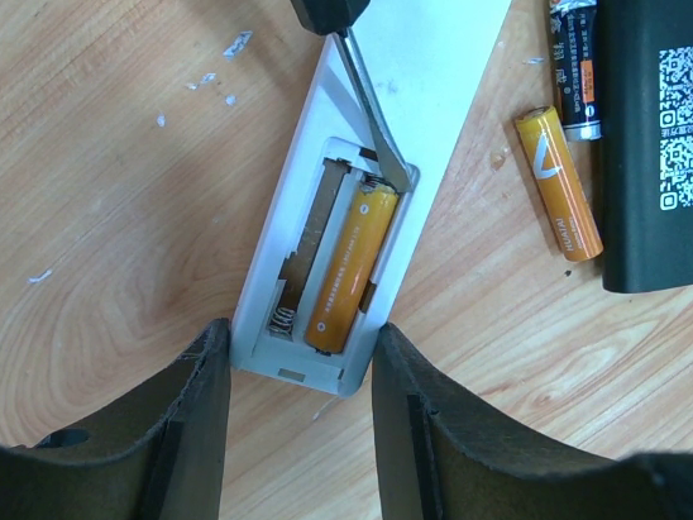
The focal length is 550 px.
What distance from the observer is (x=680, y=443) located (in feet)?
0.61

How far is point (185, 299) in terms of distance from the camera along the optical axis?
0.480ft

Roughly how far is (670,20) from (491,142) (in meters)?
0.05

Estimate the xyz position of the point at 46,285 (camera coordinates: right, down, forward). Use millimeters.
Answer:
(-80, 7, 139)

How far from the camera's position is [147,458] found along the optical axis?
65 mm

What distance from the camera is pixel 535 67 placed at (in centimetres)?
15.1

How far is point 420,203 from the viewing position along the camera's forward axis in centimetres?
13.1

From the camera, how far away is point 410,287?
15.8 centimetres

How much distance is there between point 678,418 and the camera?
7.25 inches

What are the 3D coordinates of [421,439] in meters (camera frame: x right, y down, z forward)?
(0.012, 0.029, 0.089)

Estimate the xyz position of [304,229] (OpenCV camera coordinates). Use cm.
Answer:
(-1.1, -0.7, 13.3)

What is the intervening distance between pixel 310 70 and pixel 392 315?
7.1 centimetres

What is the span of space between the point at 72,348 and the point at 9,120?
6.1cm

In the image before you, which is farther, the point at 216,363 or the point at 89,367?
the point at 89,367

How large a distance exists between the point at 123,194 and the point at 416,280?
8.3cm

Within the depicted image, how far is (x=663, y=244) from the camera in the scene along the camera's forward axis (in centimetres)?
15.2

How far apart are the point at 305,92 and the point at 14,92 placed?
2.82 inches

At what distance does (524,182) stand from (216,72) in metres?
0.09

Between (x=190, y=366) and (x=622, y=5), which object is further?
(x=622, y=5)

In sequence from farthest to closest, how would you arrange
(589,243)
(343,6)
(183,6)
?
(589,243) → (183,6) → (343,6)

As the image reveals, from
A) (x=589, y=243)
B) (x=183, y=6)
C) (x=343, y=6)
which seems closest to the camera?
(x=343, y=6)

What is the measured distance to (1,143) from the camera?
130mm

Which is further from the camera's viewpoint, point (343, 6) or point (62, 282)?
point (62, 282)
